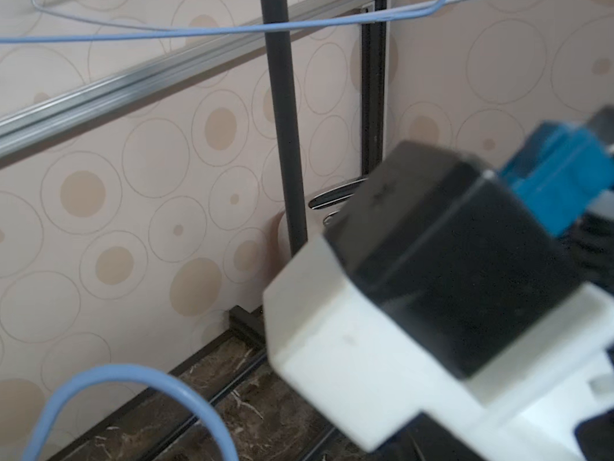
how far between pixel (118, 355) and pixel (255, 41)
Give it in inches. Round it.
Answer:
19 in.
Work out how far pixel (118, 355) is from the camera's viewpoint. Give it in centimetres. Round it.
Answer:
57 cm.
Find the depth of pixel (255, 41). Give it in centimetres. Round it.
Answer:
56 cm.
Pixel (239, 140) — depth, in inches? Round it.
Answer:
25 in.
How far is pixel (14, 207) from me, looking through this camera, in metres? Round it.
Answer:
0.42 m.
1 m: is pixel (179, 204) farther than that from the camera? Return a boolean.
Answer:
False
